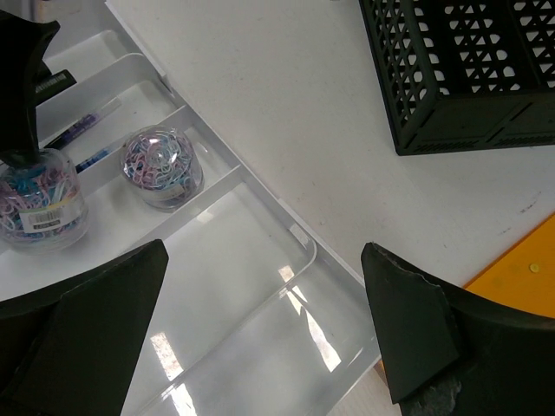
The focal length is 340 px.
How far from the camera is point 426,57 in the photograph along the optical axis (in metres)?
0.272

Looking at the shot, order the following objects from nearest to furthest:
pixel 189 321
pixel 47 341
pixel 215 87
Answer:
pixel 47 341
pixel 189 321
pixel 215 87

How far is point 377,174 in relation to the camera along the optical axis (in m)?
0.328

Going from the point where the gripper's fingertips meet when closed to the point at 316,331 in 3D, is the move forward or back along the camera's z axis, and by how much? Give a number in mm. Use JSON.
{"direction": "forward", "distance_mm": 125}

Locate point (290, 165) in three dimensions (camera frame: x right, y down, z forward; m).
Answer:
(0.013, -0.046, 0.329)

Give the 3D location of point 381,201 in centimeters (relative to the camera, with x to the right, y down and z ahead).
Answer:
(9.7, -1.1, 31.8)

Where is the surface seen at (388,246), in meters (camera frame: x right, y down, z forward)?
(0.100, 0.030, 0.304)

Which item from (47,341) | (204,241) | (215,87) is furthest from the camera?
(215,87)

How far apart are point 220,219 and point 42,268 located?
155 millimetres

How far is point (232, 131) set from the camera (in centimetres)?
34.0

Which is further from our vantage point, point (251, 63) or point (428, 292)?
point (251, 63)

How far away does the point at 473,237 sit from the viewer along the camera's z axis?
0.309 m

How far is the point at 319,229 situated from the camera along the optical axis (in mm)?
307

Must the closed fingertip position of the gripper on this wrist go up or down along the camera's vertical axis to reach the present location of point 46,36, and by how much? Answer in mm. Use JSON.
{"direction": "up", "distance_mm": 121}

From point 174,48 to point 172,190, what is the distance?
7.89 inches

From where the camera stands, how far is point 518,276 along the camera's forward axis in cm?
28.9

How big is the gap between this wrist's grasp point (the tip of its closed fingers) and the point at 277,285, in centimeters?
14.4

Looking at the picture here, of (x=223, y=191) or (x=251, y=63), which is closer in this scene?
(x=223, y=191)

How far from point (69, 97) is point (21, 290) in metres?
0.176

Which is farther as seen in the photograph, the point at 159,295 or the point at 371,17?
the point at 371,17

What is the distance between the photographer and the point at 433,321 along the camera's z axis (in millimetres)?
85

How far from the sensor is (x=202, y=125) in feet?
1.047

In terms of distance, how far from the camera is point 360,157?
1.096 feet

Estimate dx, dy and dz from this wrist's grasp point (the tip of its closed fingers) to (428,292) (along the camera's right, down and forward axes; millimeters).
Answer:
(47, 5, -59)

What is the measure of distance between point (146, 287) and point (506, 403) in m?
0.116

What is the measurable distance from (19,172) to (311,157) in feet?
0.766

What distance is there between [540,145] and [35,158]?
44.9cm
